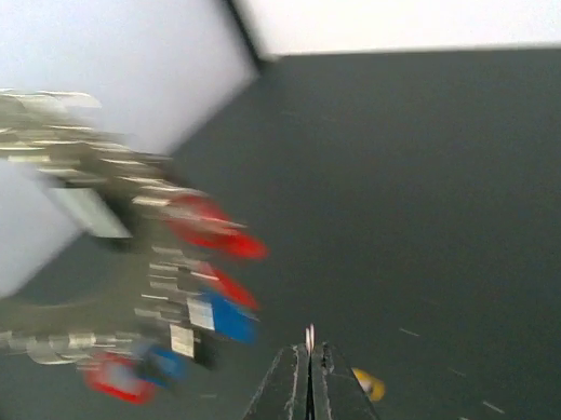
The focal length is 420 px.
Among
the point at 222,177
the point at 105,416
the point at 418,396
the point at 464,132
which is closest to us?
the point at 418,396

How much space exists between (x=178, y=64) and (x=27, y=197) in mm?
344

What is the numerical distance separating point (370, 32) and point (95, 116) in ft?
1.525

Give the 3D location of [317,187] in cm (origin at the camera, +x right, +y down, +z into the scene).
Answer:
(4.3, -2.6, 49.6)

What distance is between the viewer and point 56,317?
0.749 feet

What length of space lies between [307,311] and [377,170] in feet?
0.619

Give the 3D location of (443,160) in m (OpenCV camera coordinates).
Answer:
(0.173, -0.053, 0.441)

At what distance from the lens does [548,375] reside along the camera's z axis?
0.262 meters

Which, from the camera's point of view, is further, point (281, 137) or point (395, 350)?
point (281, 137)

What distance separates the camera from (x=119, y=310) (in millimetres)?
228

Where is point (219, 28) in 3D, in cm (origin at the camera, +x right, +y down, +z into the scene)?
(-11.7, -35.1, 82.9)

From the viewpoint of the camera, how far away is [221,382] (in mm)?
358

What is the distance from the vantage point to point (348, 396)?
0.227ft

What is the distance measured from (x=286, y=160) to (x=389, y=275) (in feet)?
0.806

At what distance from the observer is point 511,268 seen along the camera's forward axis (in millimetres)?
325

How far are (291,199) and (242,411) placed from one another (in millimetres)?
243

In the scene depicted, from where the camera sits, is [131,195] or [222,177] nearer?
[131,195]

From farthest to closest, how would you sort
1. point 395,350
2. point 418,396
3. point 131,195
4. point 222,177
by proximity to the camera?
point 222,177 → point 395,350 → point 418,396 → point 131,195

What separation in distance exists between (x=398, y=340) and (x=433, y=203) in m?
0.148

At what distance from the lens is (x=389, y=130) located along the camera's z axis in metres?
0.517

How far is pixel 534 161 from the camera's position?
0.391 m

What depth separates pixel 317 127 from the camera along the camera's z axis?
1.932ft

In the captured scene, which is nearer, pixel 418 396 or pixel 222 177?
pixel 418 396
